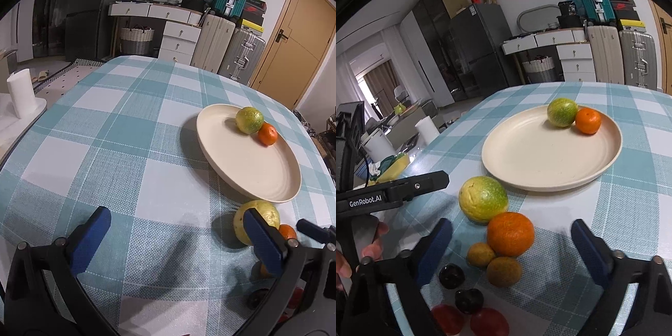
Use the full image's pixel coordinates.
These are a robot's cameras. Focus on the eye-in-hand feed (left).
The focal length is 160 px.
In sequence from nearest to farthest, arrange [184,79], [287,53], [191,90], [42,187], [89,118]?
[42,187], [89,118], [191,90], [184,79], [287,53]

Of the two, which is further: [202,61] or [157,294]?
[202,61]

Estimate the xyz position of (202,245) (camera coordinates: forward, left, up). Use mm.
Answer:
(139, -32, -75)

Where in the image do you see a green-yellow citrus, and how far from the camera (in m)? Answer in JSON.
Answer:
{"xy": [249, 120], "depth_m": 0.226}

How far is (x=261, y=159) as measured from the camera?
0.745 feet

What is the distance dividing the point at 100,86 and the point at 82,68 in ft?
5.09

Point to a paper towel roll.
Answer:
(21,93)

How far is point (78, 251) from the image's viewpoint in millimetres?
66

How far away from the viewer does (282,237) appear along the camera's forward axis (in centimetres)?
6.9

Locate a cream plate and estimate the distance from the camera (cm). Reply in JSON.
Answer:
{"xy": [258, 176], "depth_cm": 20.4}

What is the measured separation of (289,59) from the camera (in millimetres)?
1275

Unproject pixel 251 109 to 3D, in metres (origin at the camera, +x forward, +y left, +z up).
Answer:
(0.227, -0.139, 0.097)

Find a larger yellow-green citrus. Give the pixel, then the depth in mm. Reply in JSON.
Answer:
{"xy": [269, 215], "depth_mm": 118}

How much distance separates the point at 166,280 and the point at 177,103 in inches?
10.60

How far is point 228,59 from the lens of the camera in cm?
122.0

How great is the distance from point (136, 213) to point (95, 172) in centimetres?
6.5

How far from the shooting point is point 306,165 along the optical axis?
10.40 inches

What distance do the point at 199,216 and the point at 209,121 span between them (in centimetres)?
15.1

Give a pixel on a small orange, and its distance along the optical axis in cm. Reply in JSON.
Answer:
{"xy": [268, 133], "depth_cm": 23.2}

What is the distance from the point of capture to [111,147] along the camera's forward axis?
0.19m

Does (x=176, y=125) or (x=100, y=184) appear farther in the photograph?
(x=176, y=125)

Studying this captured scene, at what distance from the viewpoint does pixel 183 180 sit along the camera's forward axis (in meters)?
0.18
